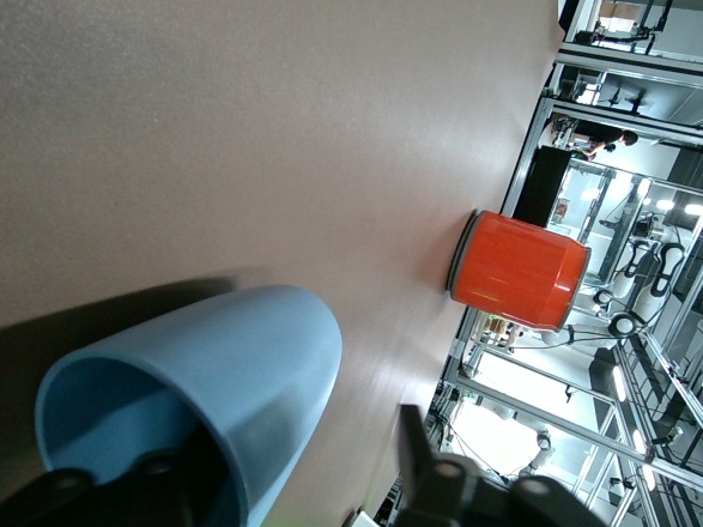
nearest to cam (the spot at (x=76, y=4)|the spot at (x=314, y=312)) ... the spot at (x=76, y=4)
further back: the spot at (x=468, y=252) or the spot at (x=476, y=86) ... the spot at (x=468, y=252)
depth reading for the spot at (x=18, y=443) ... 14.0 cm
